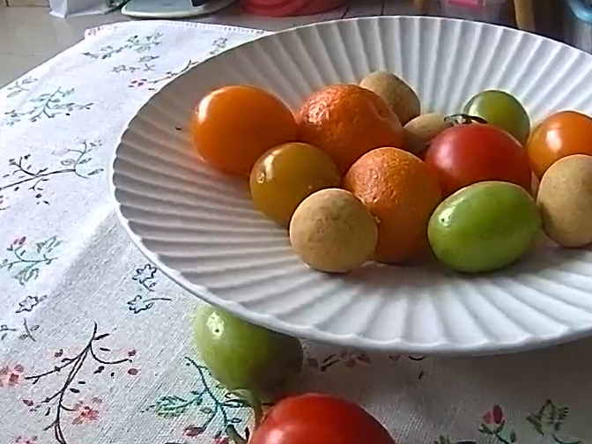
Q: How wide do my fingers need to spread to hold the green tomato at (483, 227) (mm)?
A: 34
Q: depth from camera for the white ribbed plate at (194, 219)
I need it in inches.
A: 8.0
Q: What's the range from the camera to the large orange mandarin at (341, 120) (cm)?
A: 22.1
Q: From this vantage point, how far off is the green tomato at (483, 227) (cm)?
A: 18.6
